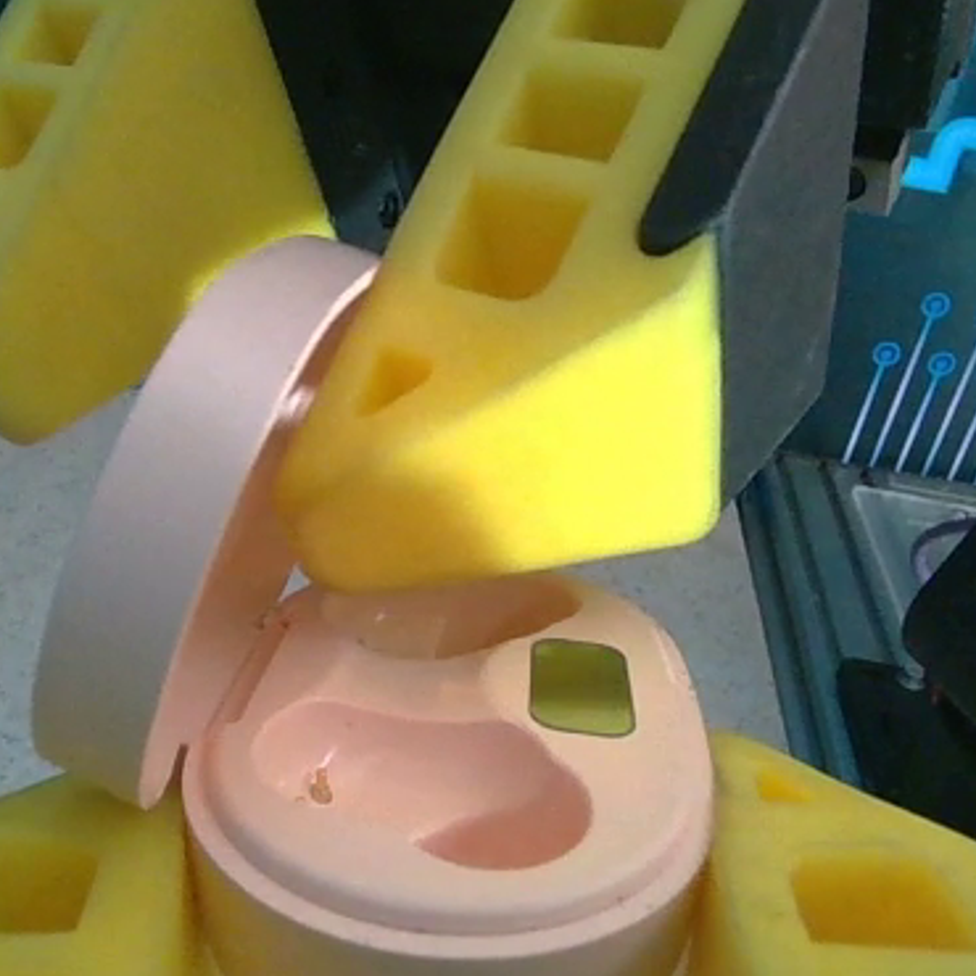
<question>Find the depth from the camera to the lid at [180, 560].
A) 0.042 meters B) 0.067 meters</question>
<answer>B</answer>
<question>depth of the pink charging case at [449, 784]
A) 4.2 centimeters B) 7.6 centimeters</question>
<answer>B</answer>
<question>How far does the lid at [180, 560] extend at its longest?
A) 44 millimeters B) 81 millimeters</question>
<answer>A</answer>
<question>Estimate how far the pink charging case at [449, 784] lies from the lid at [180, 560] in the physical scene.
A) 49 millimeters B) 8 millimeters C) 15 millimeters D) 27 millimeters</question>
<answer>D</answer>
